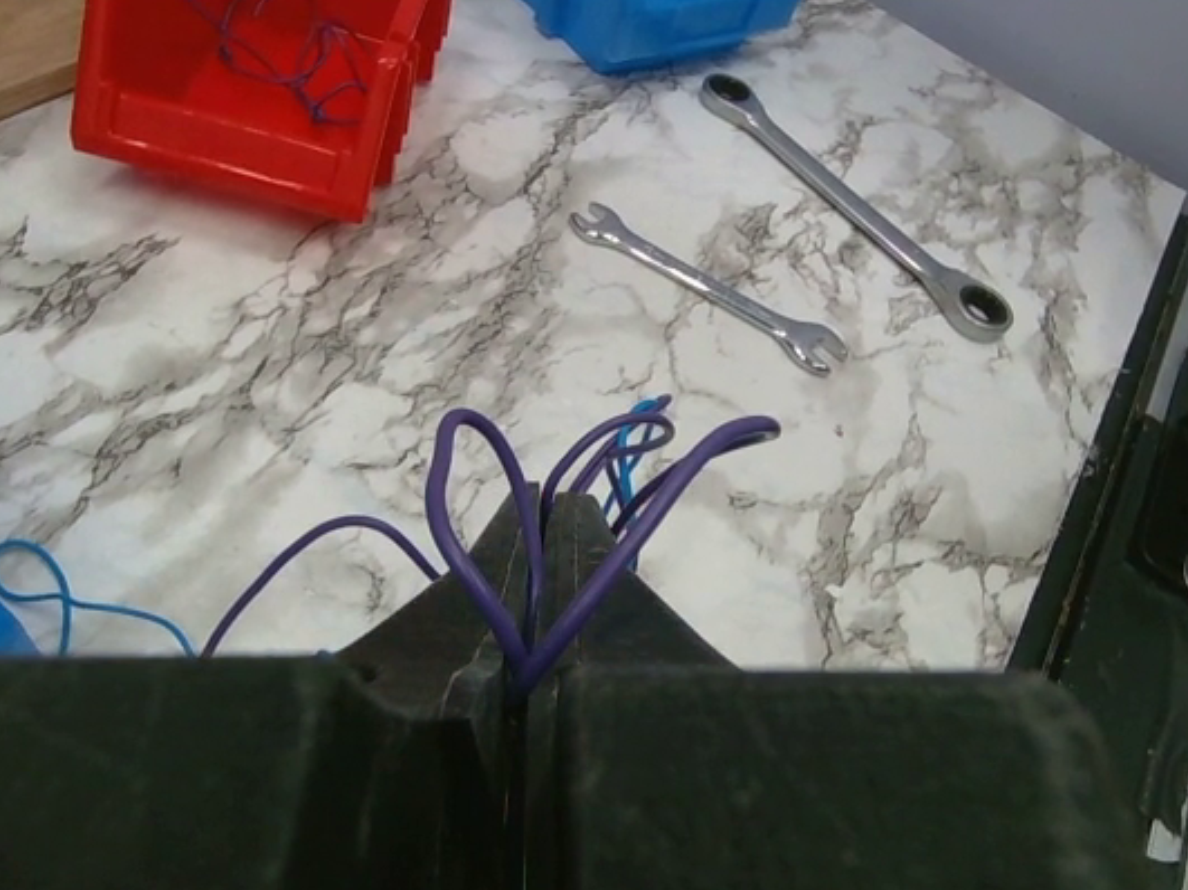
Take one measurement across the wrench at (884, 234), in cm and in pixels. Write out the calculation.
Real span ≈ 22.6 cm
Opposite edges: (704, 84), (1003, 333)
Span in the image = √((1003 - 704)² + (333 - 84)²) = 389 px
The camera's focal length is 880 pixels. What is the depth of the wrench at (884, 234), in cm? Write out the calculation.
Depth = focal length · real span / span in the image = 880 · 22.6 / 389 = 51.1 cm
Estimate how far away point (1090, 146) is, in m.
0.634
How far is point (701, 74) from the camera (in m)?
0.552
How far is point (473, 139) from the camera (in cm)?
45.6
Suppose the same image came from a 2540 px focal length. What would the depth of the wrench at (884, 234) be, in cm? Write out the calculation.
Depth = focal length · real span / span in the image = 2540 · 22.6 / 389 = 147.6 cm
